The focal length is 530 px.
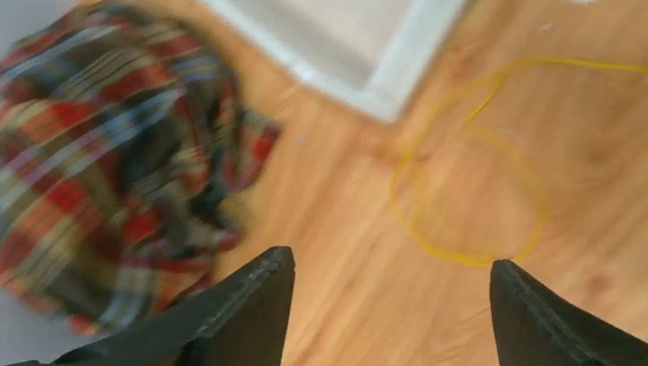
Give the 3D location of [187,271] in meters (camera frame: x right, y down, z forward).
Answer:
(-0.113, 0.075, 0.458)

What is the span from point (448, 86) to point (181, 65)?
0.225m

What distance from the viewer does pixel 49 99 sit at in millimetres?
419

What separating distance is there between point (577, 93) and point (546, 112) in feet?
0.072

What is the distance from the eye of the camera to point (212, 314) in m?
0.098

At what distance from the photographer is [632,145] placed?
0.286 m

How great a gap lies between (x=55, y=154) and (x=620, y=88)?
15.05 inches

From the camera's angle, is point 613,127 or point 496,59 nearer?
point 613,127

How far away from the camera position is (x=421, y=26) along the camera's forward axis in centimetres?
32.5

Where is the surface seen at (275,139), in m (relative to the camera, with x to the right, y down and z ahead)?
(-0.039, -0.036, 0.448)

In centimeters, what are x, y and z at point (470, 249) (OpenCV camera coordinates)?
(10.0, 4.5, 34.8)

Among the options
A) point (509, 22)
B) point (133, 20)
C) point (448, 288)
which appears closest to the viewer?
point (509, 22)

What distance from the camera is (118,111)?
1.460 feet

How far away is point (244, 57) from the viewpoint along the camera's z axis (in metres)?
0.470

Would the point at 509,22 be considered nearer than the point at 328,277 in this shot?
Yes

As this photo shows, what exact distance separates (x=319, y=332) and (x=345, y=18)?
0.811 ft

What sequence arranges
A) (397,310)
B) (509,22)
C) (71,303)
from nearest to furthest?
(509,22), (397,310), (71,303)

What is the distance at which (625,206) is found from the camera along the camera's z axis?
289mm

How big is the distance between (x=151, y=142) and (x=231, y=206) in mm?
85

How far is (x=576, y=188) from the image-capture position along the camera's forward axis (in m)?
0.306

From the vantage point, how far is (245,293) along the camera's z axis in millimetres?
110

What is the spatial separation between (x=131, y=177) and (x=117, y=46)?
0.106 m
